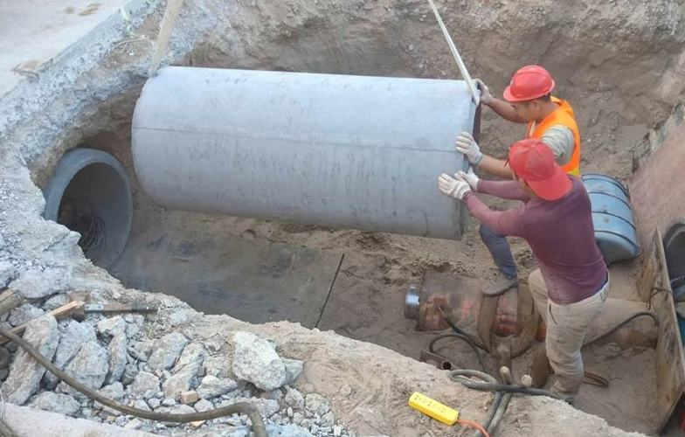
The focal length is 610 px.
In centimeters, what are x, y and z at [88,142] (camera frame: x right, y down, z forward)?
(-235, -70, 564)

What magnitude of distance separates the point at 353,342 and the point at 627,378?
7.58 feet

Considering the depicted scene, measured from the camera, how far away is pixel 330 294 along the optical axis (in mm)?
5559

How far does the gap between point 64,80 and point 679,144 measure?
5070mm

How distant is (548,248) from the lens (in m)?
3.57

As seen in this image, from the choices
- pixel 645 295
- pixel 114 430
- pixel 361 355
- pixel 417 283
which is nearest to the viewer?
pixel 114 430

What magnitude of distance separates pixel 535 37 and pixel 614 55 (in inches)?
29.5

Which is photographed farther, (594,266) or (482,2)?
(482,2)

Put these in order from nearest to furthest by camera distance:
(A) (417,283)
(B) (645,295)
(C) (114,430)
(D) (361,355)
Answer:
(C) (114,430), (D) (361,355), (B) (645,295), (A) (417,283)

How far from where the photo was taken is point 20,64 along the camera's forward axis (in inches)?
192

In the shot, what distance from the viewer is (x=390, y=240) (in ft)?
19.6

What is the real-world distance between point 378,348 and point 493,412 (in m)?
0.81

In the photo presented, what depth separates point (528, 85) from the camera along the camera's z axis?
3906mm

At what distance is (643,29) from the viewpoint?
550 centimetres

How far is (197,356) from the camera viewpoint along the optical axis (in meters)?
3.34

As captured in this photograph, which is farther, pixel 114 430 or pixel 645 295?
pixel 645 295

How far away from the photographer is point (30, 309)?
348cm

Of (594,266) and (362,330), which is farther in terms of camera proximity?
(362,330)

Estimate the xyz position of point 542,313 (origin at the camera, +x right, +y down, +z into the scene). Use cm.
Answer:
(142, 67, 434)

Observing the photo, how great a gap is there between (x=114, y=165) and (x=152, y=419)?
10.1 ft

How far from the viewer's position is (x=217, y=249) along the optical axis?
610 centimetres

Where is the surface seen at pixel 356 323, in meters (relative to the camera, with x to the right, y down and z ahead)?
(0.13, 0.92, 5.32)

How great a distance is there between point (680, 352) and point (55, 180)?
469 cm
